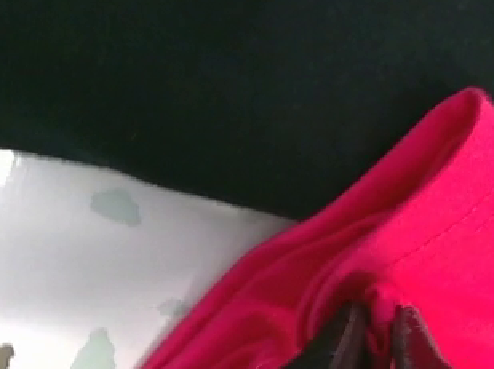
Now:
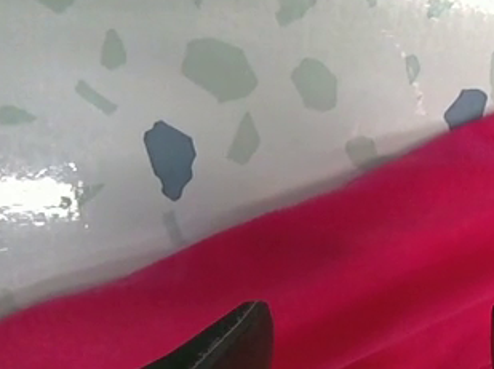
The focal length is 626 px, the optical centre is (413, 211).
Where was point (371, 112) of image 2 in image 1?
hidden
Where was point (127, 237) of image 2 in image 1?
out of view
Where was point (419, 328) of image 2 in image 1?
out of view
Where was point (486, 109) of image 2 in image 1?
out of view
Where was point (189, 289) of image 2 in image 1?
out of view
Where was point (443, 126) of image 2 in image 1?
out of view
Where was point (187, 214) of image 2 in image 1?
out of view
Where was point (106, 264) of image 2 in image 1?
out of view
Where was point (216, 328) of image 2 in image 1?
on the gripper
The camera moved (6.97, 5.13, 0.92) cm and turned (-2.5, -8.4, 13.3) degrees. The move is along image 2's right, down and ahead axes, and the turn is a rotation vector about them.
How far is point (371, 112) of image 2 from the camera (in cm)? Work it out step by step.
In image 1: hidden, so can't triangulate
Depth: about 18.6 cm
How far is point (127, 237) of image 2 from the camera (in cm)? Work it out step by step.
In image 1: out of view, so can't triangulate
Depth: about 17.2 cm
